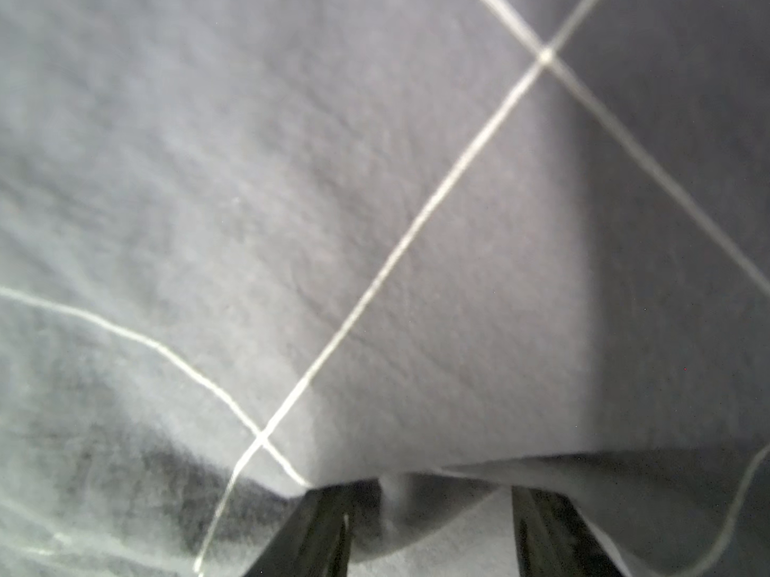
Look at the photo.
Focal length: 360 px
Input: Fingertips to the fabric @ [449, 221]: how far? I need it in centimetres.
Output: 6.9 centimetres
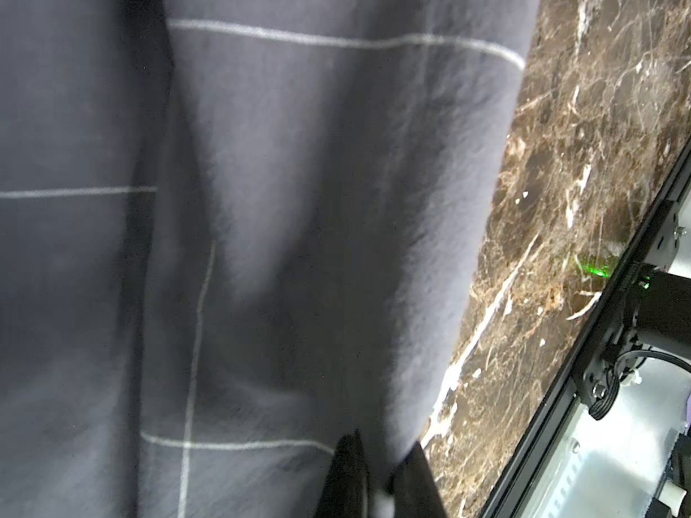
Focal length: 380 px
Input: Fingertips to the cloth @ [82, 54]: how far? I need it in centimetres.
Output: 11.1 centimetres
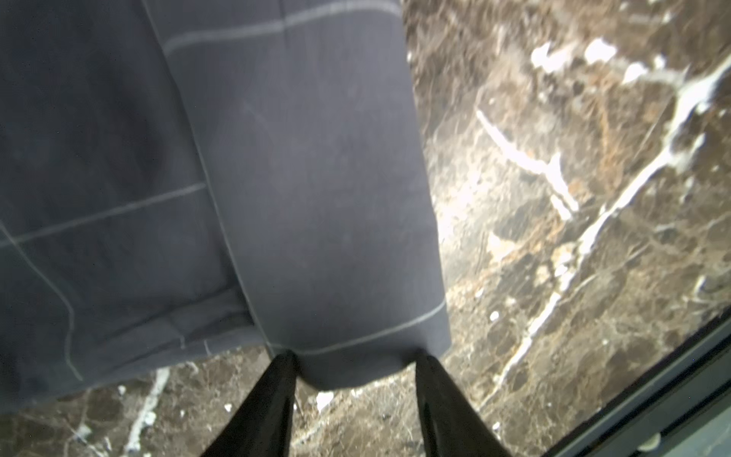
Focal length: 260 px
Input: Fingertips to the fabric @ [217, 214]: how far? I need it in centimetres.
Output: 7.6 centimetres
